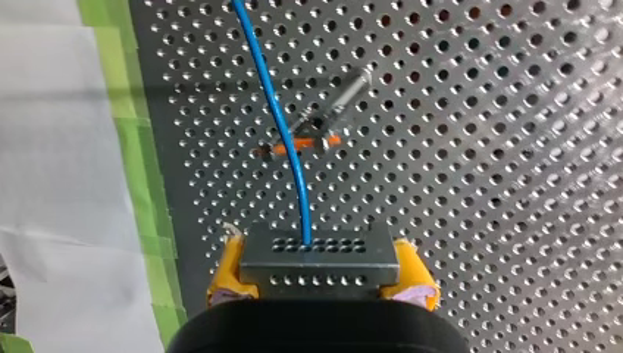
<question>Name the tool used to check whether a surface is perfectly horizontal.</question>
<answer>A spirit level</answer>
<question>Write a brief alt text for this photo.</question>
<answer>Gripper holding a grey perforated part with a blue cable above a metal surface</answer>
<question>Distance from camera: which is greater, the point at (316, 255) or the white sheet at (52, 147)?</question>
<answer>the white sheet</answer>
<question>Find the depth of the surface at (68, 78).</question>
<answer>42.1 centimetres</answer>
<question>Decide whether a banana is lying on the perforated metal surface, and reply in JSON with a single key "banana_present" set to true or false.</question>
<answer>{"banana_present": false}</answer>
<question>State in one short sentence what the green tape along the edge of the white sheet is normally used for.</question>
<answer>Tape like this is normally used to hold things in place or mask off edges.</answer>
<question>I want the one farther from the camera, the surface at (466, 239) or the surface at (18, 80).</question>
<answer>the surface at (18, 80)</answer>
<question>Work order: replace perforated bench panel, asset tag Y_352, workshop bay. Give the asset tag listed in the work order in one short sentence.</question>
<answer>The asset tag listed is Y_352.</answer>
